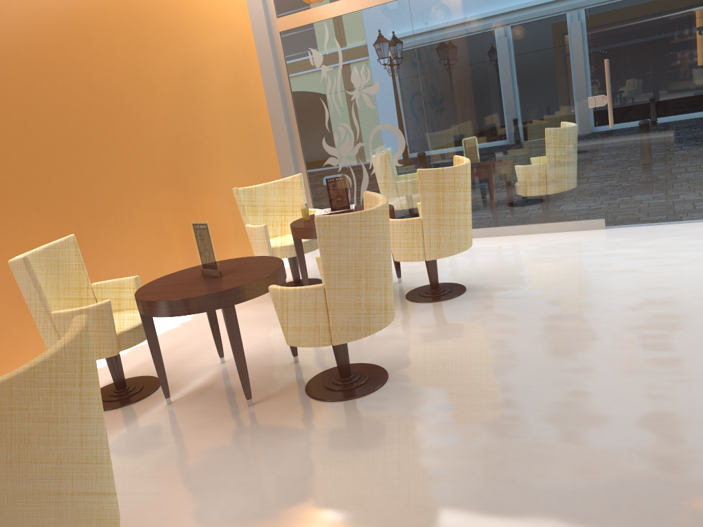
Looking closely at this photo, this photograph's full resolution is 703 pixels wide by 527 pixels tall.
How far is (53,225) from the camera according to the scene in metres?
4.51

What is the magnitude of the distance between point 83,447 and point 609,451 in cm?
190

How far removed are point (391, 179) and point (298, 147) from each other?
1.21m

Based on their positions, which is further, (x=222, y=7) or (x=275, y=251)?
(x=222, y=7)

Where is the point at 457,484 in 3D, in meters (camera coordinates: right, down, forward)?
(0.41, 0.85, 2.34)

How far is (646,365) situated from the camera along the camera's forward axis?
3018mm

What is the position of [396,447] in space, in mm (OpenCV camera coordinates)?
(198, 811, 2680)

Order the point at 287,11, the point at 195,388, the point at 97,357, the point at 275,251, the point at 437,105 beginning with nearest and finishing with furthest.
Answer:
the point at 97,357, the point at 195,388, the point at 275,251, the point at 437,105, the point at 287,11

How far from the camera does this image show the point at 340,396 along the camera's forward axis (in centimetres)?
325

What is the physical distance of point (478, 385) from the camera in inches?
123

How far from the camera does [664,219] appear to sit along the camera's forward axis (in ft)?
18.4

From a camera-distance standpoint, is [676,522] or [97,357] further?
[97,357]

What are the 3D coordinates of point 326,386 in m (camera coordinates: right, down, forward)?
(-0.14, 0.69, 3.39)

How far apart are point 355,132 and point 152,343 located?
3.93 metres

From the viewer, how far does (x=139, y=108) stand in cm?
531

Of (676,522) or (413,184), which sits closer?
(676,522)

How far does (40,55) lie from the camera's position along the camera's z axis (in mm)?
4483

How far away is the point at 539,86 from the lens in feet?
18.9

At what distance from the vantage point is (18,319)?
4.24 m

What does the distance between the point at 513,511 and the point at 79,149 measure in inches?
163

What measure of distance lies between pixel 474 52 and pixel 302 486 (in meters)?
4.73

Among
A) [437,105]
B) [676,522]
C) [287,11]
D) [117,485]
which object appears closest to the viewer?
[676,522]

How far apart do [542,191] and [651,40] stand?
5.23 ft
